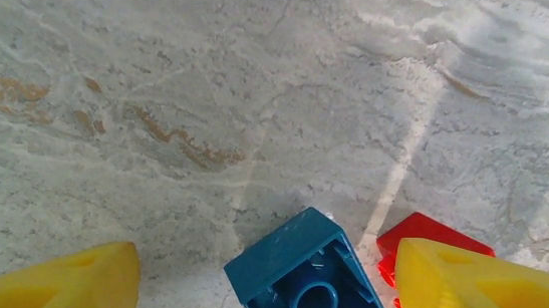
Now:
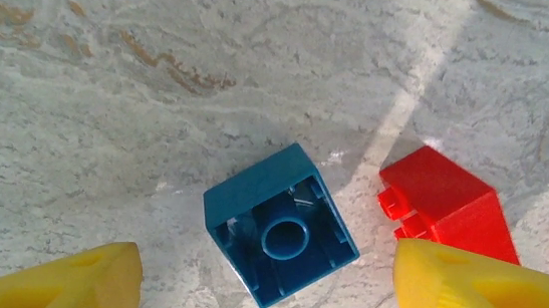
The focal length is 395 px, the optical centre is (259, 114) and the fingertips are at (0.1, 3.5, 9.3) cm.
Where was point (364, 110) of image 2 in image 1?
[361, 180]
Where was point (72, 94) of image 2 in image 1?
[81, 172]
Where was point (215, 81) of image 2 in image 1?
[225, 155]
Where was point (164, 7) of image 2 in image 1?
[179, 85]
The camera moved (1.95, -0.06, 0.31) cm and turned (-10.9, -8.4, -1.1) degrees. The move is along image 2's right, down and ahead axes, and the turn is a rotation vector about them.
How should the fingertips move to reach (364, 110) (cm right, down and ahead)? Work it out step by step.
Same point in image 1: (361, 180)
Lens distortion: small
With the camera's turn undone = (361, 180) rotated by (10.9, 8.4, 1.1) degrees = (423, 108)
Parallax in x = 423 - 364 = 59 px
Pixels from centre = 423 - 259 = 164 px
Depth = (focal length × move right - pixels from centre × move ahead) / parallax = (395 × 1.95 - 164 × 0.31) / 59 = (770.25 - 50.84) / 59 = 719.41 / 59 = 12.2 cm
Right of the camera = (x - centre x) × depth / focal length = (364 - 259) × 12.2 / 395 = 3.2 cm
Down from the camera = (y - centre y) × depth / focal length = (110 - 114) × 12.2 / 395 = -0.1 cm
Offset = (right, down, depth) - fingertips = (3.2, -0.1, 12.2) - (0.1, 3.5, 9.3) = (3.1, -3.6, 2.9) cm
Between the fingers? no
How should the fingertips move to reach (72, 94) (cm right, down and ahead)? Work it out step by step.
Same point in image 1: (81, 172)
Lens distortion: small
With the camera's turn undone = (81, 172) rotated by (10.9, 8.4, 1.1) degrees = (148, 93)
Parallax in x = 148 - 72 = 76 px
Pixels from centre = 148 - 259 = -111 px
Depth = (focal length × move right - pixels from centre × move ahead) / parallax = (395 × 1.95 - (-111) × 0.31) / 76 = (770.25 - (-34.41)) / 76 = 804.66 / 76 = 10.6 cm
Right of the camera = (x - centre x) × depth / focal length = (72 - 259) × 10.6 / 395 = -5.0 cm
Down from the camera = (y - centre y) × depth / focal length = (94 - 114) × 10.6 / 395 = -0.5 cm
Offset = (right, down, depth) - fingertips = (-5.0, -0.5, 10.6) - (0.1, 3.5, 9.3) = (-5.1, -4.0, 1.3) cm
Between the fingers? no
